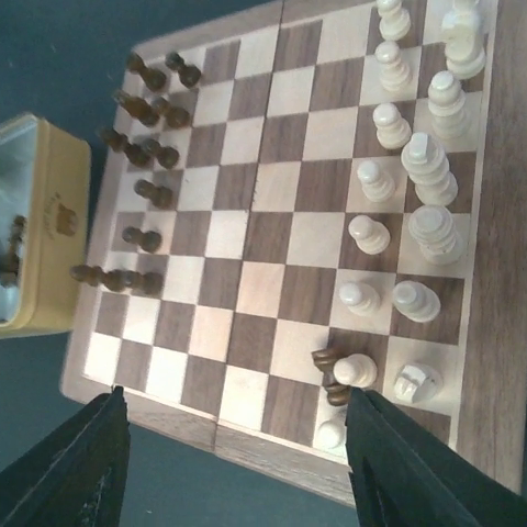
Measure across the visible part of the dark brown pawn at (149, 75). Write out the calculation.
Real span ≈ 3.2 cm
Edge pixels: (127, 59), (163, 86)
Span in pixels = sqrt((163 - 127)^2 + (86 - 59)^2) = 45 px
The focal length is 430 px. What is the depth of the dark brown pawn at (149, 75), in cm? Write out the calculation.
Depth = focal length * real span / span in pixels = 430 * 3.2 / 45 = 30.6 cm
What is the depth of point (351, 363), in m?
0.190
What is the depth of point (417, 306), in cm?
17.0
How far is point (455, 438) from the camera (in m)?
0.183
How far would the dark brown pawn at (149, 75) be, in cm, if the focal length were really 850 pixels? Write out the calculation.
Depth = focal length * real span / span in pixels = 850 * 3.2 / 45 = 60.4 cm
